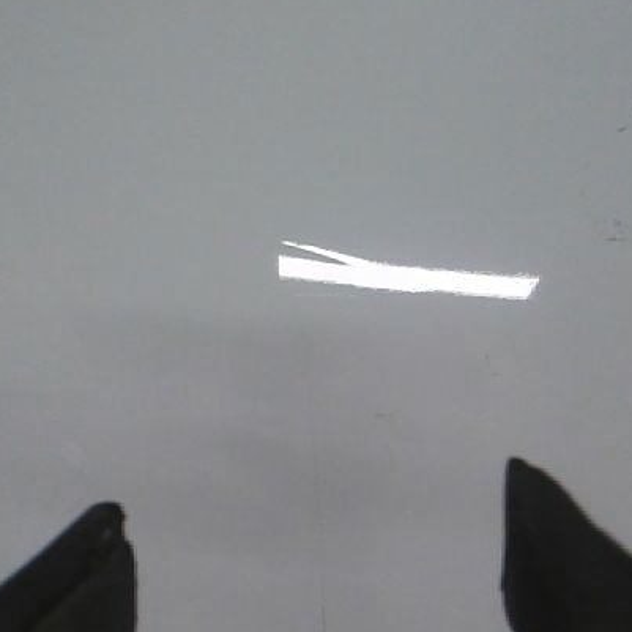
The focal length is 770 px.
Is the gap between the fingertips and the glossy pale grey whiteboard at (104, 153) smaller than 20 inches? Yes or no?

Yes

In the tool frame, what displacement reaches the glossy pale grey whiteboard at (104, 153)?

Left: 3.8 inches, up: 1.1 inches, forward: 10.1 inches

